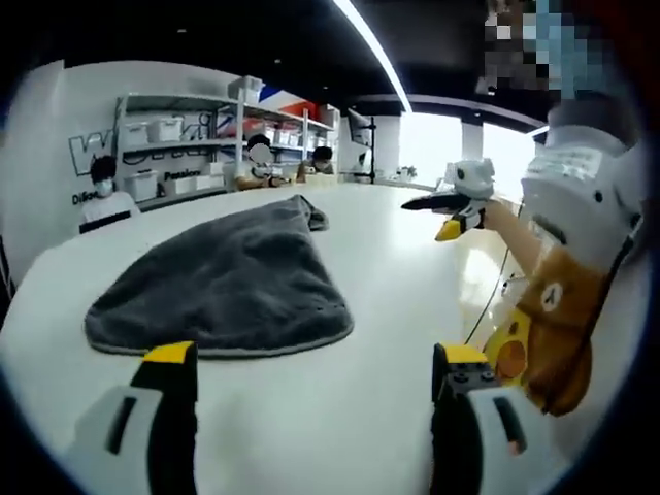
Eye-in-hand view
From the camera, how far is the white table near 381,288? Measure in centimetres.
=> 27.2
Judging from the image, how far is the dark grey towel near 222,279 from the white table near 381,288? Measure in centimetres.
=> 20.7
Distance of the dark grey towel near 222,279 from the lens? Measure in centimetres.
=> 26.0
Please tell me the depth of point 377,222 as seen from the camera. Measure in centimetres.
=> 60.4
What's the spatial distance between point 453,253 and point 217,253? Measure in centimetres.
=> 43.8
